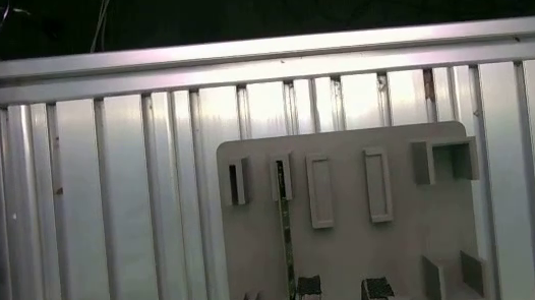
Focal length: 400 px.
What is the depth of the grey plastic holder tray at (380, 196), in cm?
32.9
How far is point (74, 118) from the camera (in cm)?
33.5
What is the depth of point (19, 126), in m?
0.33
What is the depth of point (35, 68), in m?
0.33
